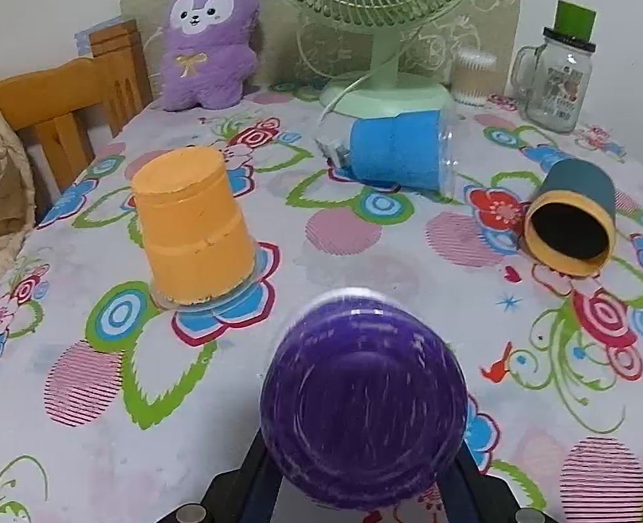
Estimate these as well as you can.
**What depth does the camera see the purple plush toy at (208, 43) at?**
45.7 cm

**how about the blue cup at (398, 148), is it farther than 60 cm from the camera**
no

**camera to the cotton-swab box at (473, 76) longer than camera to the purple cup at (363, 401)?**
yes

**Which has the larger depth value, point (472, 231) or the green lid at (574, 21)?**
the green lid at (574, 21)

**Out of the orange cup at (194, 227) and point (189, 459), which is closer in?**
point (189, 459)

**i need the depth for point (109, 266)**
27.6 cm

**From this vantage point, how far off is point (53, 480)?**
15.4 cm

